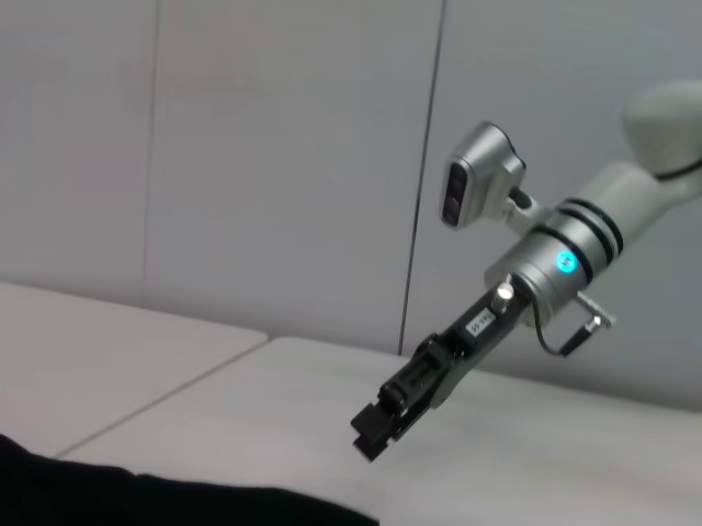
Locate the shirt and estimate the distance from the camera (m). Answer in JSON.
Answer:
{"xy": [111, 499], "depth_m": 0.441}

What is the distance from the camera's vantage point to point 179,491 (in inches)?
17.93

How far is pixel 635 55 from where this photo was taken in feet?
2.464

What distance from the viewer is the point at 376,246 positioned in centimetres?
85.9

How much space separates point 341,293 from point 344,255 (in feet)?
0.165

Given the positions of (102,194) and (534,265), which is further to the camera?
(102,194)

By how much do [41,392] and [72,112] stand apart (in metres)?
0.473

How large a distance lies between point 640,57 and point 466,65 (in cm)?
18.9

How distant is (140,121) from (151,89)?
4.6 cm

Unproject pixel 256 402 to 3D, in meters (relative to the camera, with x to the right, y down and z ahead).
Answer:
(-0.085, 0.133, 0.652)

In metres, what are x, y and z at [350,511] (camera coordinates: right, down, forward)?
(0.005, 0.161, 0.443)

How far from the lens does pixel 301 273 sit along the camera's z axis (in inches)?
35.15

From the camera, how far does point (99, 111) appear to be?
93.5 centimetres

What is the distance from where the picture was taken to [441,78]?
80.8 centimetres

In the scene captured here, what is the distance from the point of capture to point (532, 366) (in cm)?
82.9

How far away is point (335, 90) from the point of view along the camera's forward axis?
0.845 m

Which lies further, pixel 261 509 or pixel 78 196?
pixel 78 196

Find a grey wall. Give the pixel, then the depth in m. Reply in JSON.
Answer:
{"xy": [275, 144], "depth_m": 0.876}
